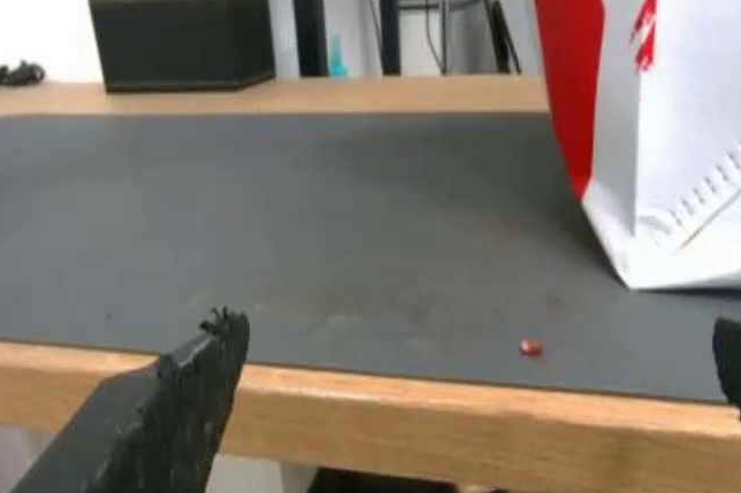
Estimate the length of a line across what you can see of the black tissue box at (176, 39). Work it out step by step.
Physical size ≈ 22.8 cm
Edges: (97, 44), (270, 35)
Size in pixels = √((270 - 97)² + (44 - 35)²) = 173 px
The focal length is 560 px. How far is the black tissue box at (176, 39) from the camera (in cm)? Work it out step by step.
Depth = focal length · physical size / size in pixels = 560 · 22.8 / 173 = 73.8 cm
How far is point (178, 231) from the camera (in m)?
0.340
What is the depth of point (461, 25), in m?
2.231
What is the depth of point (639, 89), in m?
0.242
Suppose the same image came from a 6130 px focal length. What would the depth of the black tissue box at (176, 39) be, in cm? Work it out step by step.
Depth = focal length · physical size / size in pixels = 6130 · 22.8 / 173 = 807.9 cm
